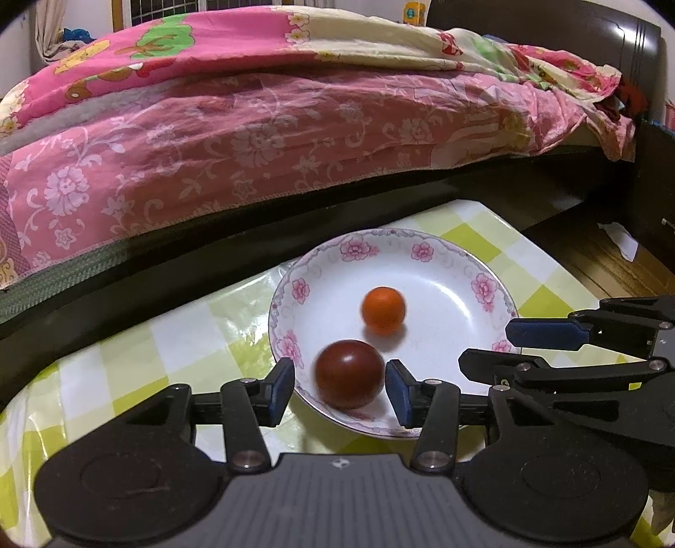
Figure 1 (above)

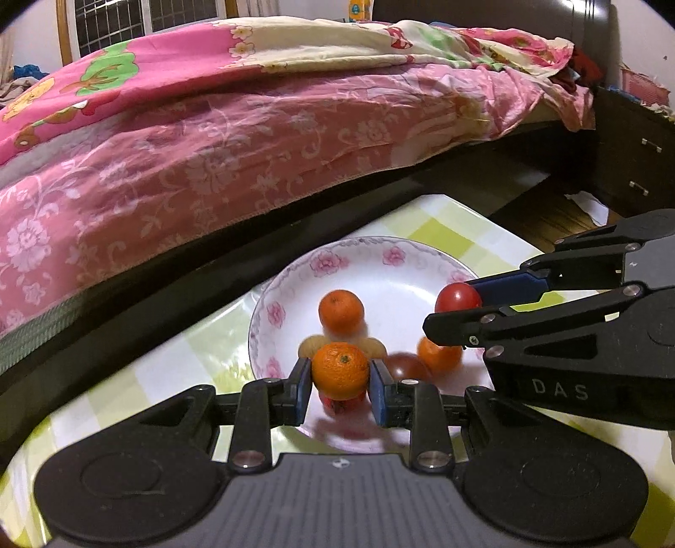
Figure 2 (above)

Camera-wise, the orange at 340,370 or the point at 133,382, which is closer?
the orange at 340,370
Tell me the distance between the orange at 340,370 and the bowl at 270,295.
about 11.6 cm
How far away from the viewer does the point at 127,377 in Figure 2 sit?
about 21.3 cm
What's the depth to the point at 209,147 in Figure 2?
about 20.7 cm
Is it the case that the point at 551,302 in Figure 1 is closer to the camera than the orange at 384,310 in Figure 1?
no
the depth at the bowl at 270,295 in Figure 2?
about 23.9 cm
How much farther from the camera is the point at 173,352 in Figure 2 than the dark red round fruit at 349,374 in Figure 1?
6.9 cm
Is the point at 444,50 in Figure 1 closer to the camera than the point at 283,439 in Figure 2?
no
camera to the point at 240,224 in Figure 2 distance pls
about 26.0 cm
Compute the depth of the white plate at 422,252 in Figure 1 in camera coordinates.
about 27.2 cm
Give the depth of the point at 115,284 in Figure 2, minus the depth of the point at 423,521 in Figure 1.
16.4 cm
